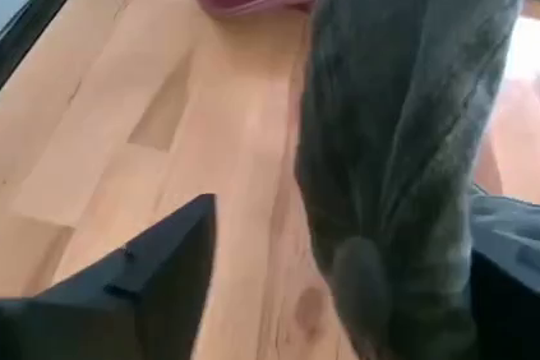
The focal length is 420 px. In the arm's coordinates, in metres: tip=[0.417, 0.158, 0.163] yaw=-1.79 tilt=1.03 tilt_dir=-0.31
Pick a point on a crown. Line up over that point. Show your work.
Crown: pixel (420, 100)
Going straight down, the gripper lands at: (312, 210)
Gap right in the picture ≈ 0.010 m
Gap up in the picture ≈ -0.002 m
Picture right, in the arm's axes = (cos(yaw), sin(yaw)) = (cos(-1.79), sin(-1.79)) = (-0.217, -0.976)
Picture up, in the arm's axes = (-sin(yaw), cos(yaw)) = (0.976, -0.217)
Move = gap right * picture right + gap up * picture up = 0.010 * (-0.217, -0.976) + (-0.002) * (0.976, -0.217) = (-0.004, -0.009) m
Target = tip + move = (0.417, 0.158) + (-0.004, -0.009) = (0.413, 0.149) m
Length of the move = sqrt((-0.004)^2 + (-0.009)^2) = 0.010 m
Lined up before moving (within 0.02 m)? 0.010 < 0.02, so yes
